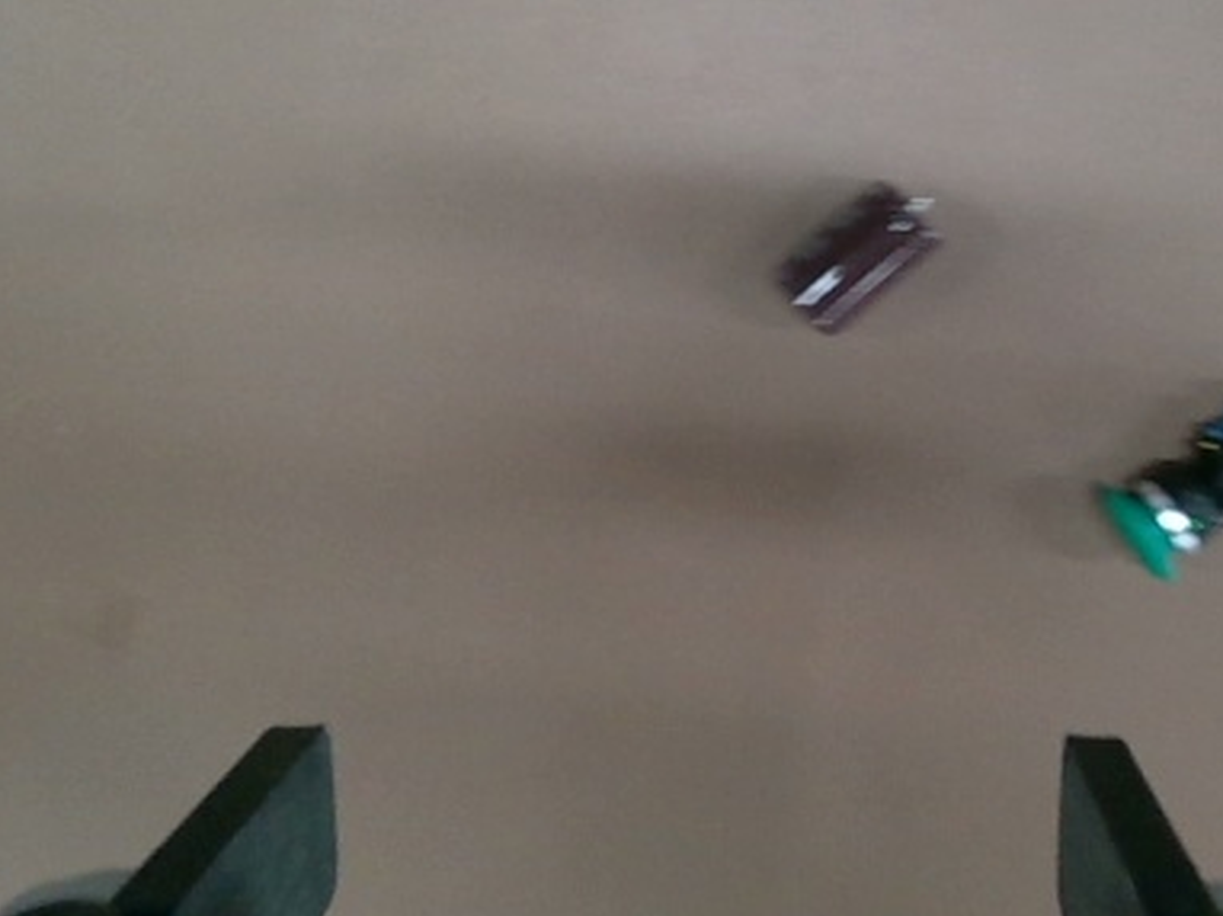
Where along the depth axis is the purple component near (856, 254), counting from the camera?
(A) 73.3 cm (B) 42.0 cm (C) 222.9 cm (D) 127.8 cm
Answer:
B
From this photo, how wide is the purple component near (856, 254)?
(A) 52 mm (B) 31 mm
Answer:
B
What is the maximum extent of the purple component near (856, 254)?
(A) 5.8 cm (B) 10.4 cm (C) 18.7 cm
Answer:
A
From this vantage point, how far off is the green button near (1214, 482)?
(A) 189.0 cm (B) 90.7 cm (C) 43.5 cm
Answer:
C
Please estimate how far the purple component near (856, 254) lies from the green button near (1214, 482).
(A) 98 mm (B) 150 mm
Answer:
B
